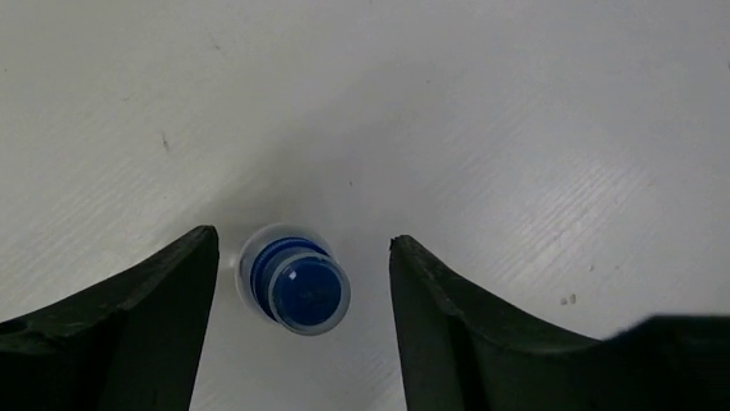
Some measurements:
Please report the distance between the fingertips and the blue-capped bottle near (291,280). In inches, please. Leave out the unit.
1.8
